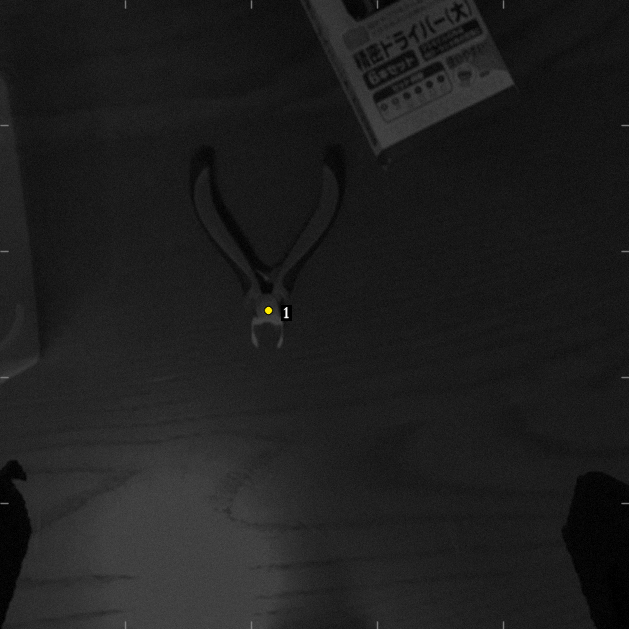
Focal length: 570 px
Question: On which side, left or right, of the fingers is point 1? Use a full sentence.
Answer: Relative to the end effector, point 1 falls on the left.

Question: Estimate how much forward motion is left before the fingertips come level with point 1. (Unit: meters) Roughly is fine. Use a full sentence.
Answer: The axial distance from the jaws to point 1 is 0.21 metres.

